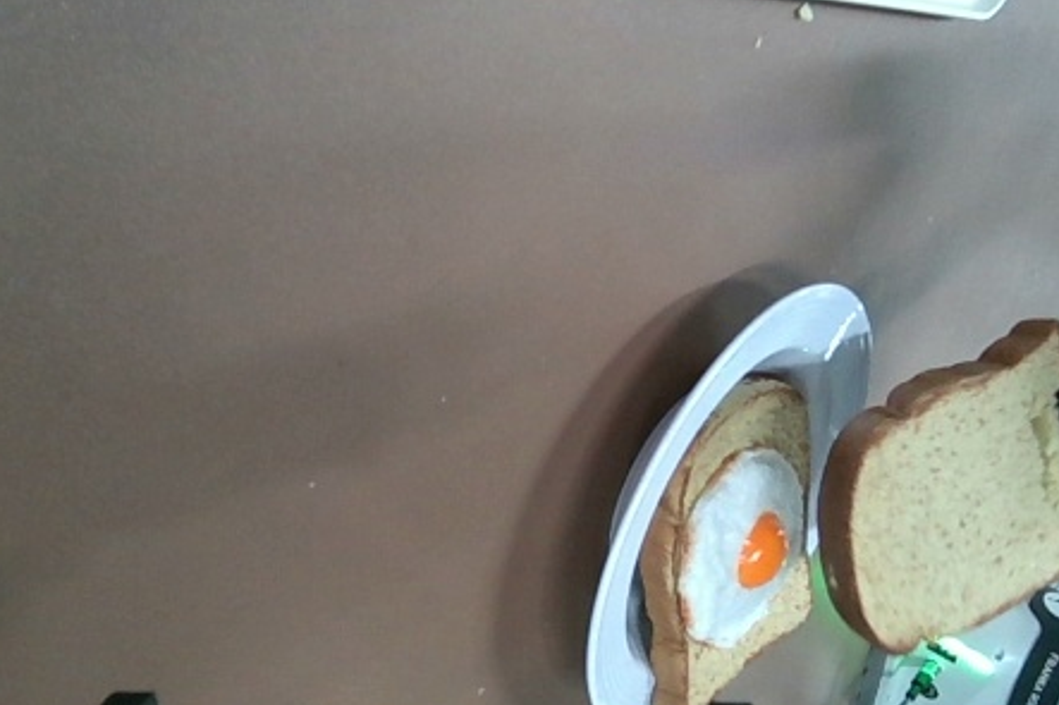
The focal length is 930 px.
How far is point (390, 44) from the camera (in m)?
0.221
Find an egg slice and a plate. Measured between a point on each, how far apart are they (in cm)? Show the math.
Egg slice: pixel (749, 517), depth ≈ 40.5 cm
Plate: pixel (811, 342), depth ≈ 40.4 cm
Gap in the image plane ≈ 8.1 cm
Depth gap = 40.5 - 40.4 = 0.1 cm
Distance = √(gap in the image plane² + depth gap²) = √(8.1² + 0.1²) = 8.1 cm
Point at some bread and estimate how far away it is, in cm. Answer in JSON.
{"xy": [955, 481], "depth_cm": 43.8}
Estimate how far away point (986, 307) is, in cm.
69.5
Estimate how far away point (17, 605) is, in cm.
20.5
